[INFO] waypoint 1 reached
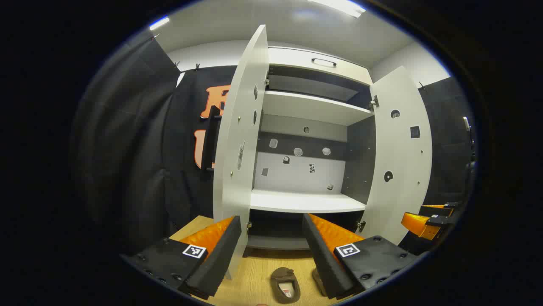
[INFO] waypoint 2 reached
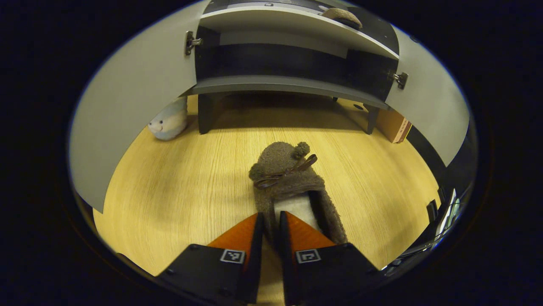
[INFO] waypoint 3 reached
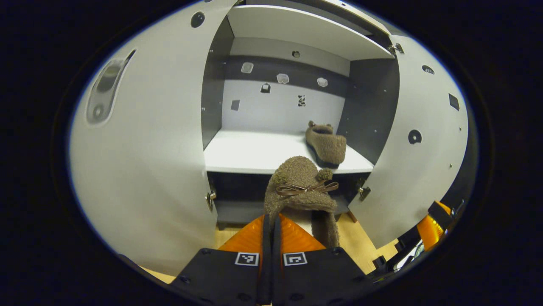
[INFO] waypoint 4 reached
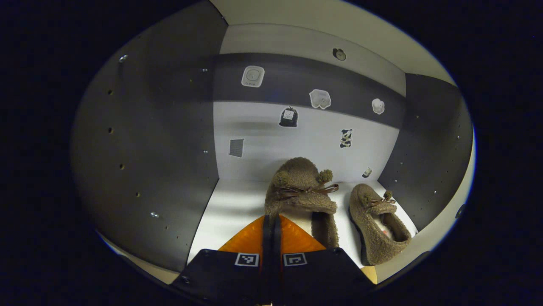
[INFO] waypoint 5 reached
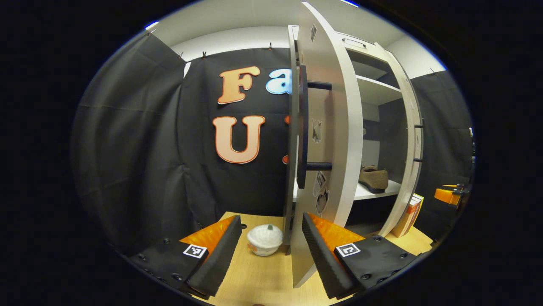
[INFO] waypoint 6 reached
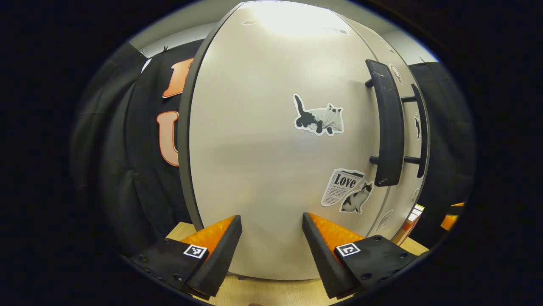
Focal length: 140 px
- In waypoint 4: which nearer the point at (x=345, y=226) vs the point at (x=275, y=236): point at (x=275, y=236)
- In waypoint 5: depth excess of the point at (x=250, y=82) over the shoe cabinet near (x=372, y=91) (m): 0.388
